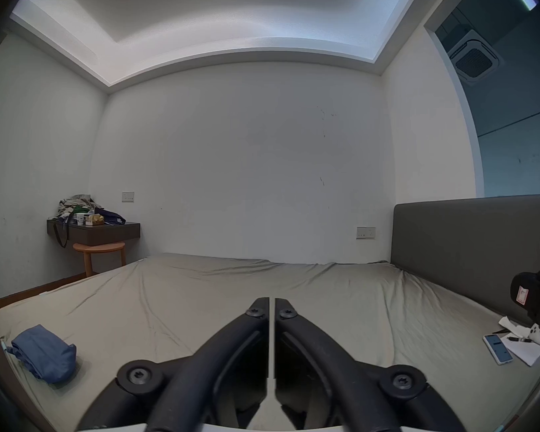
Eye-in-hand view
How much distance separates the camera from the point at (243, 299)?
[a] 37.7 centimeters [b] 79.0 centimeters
b
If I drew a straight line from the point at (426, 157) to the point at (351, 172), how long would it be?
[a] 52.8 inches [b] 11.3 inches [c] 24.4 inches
c
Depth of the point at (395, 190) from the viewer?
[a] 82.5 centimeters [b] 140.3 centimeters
b
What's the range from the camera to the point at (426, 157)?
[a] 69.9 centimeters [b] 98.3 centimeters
b
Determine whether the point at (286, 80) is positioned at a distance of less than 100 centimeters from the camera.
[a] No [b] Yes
a
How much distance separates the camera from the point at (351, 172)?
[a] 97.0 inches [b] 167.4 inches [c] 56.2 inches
c
